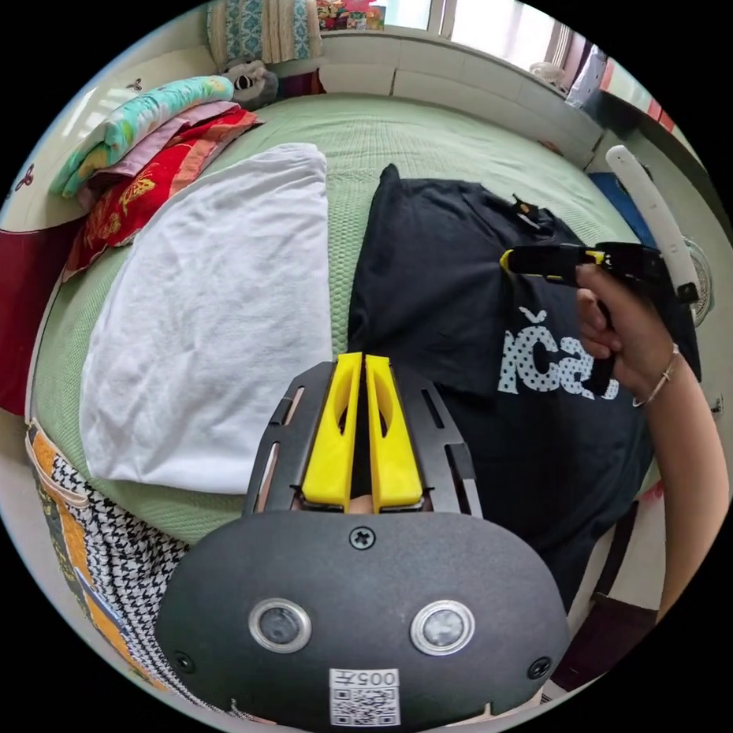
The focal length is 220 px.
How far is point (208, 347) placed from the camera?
139 mm

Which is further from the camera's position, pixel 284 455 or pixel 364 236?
pixel 364 236

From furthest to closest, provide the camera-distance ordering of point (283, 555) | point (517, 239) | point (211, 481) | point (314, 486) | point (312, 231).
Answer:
1. point (517, 239)
2. point (312, 231)
3. point (211, 481)
4. point (314, 486)
5. point (283, 555)

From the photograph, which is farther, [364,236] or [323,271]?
[364,236]

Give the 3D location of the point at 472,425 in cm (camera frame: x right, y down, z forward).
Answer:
(8.7, 4.8, 16.6)

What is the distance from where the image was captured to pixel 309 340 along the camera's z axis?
155 mm

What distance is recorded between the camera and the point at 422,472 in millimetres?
67

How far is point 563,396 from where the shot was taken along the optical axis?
174mm

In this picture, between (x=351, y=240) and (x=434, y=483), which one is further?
(x=351, y=240)

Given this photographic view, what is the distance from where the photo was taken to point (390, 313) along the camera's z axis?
0.18 m

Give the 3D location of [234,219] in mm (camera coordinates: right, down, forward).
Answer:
(-126, -141, 162)

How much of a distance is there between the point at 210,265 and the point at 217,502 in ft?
0.68

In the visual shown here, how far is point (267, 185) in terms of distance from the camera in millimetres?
169

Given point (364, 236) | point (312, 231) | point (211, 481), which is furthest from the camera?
point (364, 236)

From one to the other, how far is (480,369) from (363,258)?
140mm

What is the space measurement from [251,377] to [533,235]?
38.6 centimetres

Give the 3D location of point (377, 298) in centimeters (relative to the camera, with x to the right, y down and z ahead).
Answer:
(0.9, -5.6, 17.7)

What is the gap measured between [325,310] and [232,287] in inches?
3.04

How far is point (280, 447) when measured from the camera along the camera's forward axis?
2.86 inches

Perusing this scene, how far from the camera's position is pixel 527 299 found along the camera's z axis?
0.20 m

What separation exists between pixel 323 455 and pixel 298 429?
0.049 feet

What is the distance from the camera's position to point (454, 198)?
233 millimetres
